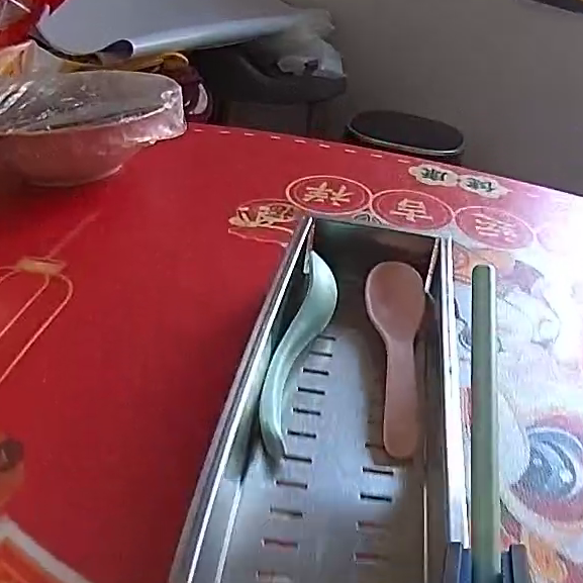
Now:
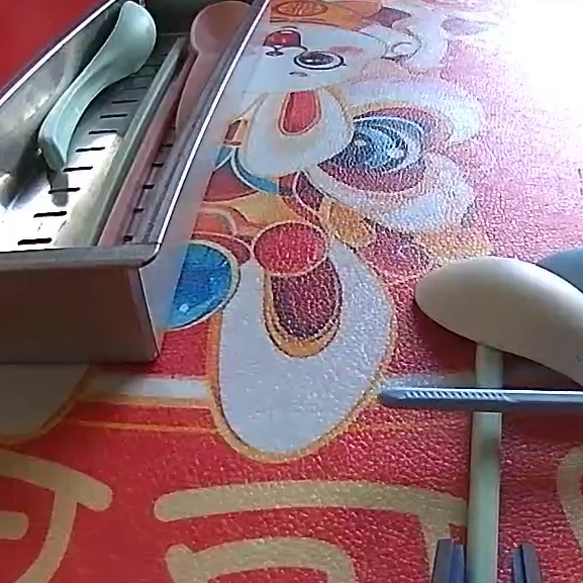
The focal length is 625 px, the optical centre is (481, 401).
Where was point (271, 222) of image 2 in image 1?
hidden
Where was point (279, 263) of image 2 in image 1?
out of view
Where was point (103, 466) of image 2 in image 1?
out of view
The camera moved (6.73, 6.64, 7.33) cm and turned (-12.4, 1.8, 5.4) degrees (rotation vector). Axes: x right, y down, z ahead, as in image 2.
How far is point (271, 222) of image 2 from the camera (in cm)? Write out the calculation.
In image 1: hidden, so can't triangulate
Estimated depth ≈ 19.3 cm
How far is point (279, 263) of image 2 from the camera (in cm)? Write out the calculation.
In image 1: out of view, so can't triangulate
Estimated depth ≈ 18.2 cm
